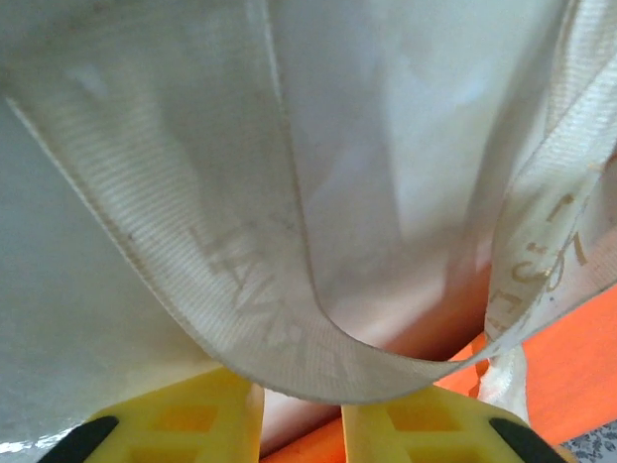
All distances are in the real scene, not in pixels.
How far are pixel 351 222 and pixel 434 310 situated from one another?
0.063 metres

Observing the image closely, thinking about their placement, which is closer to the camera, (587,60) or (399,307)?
(587,60)

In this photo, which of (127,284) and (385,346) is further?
(385,346)

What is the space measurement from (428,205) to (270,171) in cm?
3.7

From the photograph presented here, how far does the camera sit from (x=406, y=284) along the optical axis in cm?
9.7

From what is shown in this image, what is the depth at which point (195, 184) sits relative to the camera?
0.049 m

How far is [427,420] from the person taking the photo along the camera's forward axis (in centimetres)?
6.8

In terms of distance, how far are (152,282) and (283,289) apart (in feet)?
0.084

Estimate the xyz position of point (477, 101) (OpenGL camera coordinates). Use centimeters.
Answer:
(2.6, 2.0, -6.1)

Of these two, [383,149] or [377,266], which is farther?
[377,266]

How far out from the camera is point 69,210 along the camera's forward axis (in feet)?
0.142

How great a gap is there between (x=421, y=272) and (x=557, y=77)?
0.161 feet

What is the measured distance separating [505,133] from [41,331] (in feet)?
0.269

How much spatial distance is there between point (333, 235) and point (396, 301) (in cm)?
4.1

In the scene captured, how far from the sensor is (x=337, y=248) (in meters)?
0.073

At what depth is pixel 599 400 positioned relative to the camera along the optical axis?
0.659 ft

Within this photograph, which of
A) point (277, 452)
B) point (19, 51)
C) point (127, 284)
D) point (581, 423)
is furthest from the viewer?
point (581, 423)

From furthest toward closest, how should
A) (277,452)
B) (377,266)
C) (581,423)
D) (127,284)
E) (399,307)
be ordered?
(581,423) > (277,452) > (399,307) > (377,266) > (127,284)

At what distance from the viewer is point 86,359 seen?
0.064m

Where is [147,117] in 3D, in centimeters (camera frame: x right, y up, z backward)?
(-1.7, 1.2, -4.1)

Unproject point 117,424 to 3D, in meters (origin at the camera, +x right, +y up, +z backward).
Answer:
(-0.030, -0.031, -0.061)

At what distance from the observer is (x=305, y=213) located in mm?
62

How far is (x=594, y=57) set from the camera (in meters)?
0.061
